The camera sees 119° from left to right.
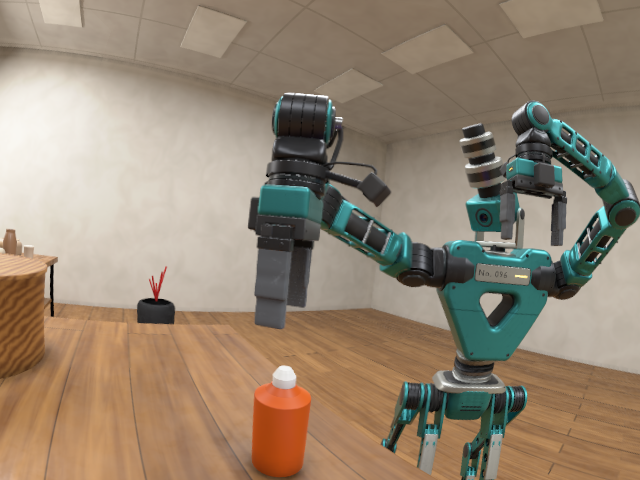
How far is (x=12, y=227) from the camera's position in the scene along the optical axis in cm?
255.8

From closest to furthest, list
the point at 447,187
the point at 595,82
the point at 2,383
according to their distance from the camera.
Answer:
the point at 2,383
the point at 595,82
the point at 447,187

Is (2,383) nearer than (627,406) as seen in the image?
Yes

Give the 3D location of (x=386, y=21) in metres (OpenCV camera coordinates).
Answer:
(0.654, -2.149, 2.468)

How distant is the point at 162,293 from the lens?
3.843 meters

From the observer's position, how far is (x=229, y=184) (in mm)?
4338

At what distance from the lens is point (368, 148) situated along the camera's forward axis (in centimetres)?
586.3

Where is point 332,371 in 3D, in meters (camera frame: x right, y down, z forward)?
(0.116, 1.216, 2.684)

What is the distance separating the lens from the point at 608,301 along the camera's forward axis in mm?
2594

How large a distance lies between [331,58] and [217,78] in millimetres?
1770

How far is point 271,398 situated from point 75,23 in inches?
169.49

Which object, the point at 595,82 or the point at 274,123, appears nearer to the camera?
the point at 274,123

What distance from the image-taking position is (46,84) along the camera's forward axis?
8.586 feet

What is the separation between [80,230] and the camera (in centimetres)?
315.3

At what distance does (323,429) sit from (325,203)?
1.329 ft

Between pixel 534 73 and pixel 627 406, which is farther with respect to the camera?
pixel 534 73

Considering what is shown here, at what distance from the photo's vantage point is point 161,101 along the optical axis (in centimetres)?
364.3

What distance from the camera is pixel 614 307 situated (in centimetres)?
251.2

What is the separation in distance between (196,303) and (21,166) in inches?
125.49

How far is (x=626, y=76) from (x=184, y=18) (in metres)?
4.987

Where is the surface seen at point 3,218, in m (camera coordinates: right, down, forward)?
(-4.057, -0.276, 2.466)

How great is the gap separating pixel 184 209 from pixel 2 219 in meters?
2.680

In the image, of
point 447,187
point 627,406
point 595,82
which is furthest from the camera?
point 447,187
